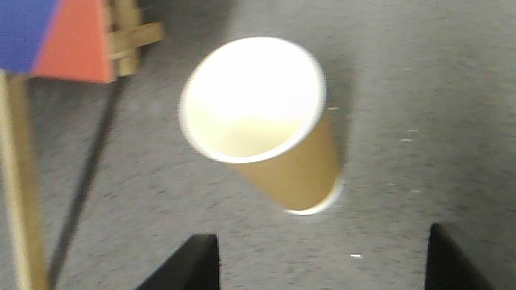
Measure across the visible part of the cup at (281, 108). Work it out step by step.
True size ≈ 8.4 cm
Endpoints: (240, 171), (315, 59)
Apparent size = √((315 − 240)² + (171 − 59)²) = 135 px
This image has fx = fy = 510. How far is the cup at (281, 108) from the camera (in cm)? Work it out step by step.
Distance from the camera = focal length × true size / apparent size = 510 × 8.4 / 135 = 31.7 cm
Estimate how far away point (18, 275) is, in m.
0.436
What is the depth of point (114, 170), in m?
0.476
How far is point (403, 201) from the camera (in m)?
0.401
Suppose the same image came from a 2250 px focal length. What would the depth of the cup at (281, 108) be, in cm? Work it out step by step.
Distance from the camera = focal length × true size / apparent size = 2250 × 8.4 / 135 = 140.0 cm
